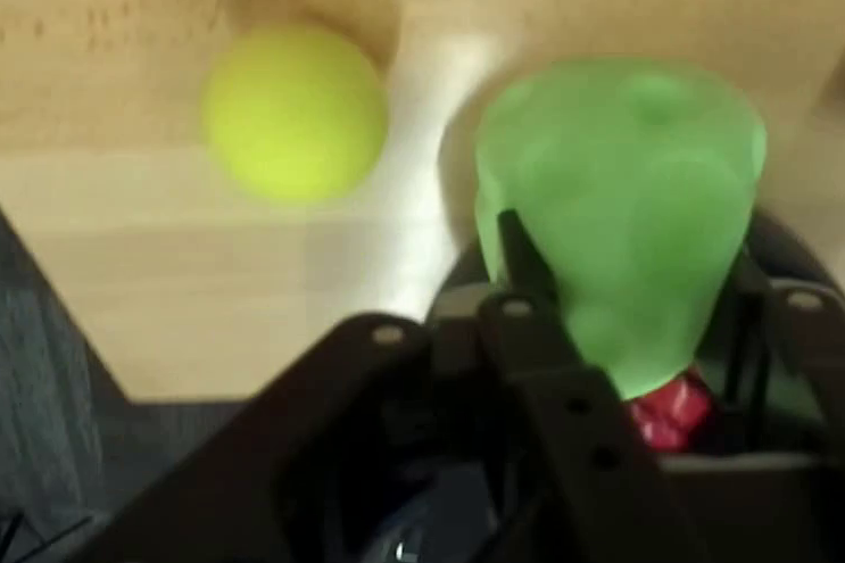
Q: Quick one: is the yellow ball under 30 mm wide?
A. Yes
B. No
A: B.
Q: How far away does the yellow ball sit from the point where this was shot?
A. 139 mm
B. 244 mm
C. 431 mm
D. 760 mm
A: B.
